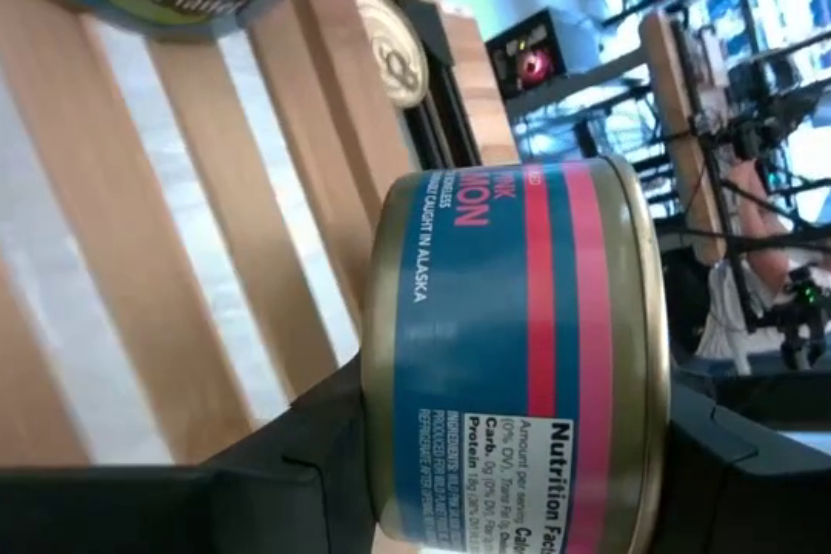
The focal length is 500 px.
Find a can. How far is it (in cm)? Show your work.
Location: (516, 343)
Opposite edges: (361, 360), (666, 353)
Apparent size = √((666 - 361)² + (360 - 353)²) = 305 px
Actual size ≈ 4.5 cm
Depth = focal length · actual size / apparent size = 500 · 4.5 / 305 = 7.4 cm
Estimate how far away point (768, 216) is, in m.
1.669
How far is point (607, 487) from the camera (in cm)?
7.4
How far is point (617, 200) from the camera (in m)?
0.080
